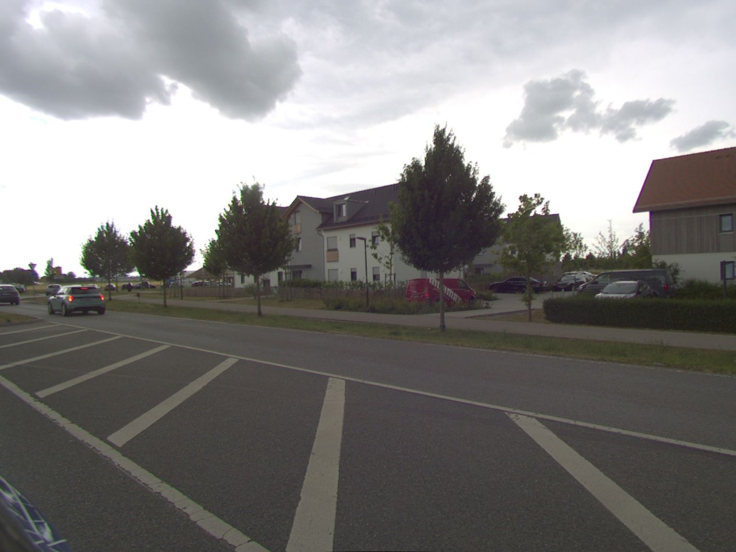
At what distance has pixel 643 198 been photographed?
30.9 metres

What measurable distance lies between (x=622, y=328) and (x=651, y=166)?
23325mm

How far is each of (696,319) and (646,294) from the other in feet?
5.91

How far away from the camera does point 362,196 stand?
148 ft

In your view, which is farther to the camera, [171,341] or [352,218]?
[352,218]

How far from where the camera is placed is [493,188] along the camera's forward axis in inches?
609

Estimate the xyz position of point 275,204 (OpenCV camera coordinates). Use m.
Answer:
(-4.97, -3.79, 24.94)

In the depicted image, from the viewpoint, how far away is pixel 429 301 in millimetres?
25692

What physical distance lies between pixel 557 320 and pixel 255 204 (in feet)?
50.4

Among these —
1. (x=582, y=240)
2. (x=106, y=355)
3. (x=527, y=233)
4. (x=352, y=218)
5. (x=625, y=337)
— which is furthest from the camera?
(x=582, y=240)

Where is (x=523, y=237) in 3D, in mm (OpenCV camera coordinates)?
(6817, -1631, 19848)

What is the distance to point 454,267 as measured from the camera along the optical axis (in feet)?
51.9

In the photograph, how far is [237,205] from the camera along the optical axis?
24.1 m

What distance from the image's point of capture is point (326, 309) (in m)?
29.2

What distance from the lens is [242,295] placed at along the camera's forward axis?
4524cm

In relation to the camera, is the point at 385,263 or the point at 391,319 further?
the point at 385,263

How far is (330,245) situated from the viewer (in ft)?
138

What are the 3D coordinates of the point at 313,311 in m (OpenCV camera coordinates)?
(-3.45, 2.16, 29.17)

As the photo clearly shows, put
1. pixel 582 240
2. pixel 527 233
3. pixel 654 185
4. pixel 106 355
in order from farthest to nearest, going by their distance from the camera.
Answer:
pixel 582 240 → pixel 654 185 → pixel 527 233 → pixel 106 355

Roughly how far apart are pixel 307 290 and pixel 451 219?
76.8 ft

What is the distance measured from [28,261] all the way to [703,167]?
60.6 m

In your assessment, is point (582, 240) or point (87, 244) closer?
point (87, 244)

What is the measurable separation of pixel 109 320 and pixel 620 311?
826 inches
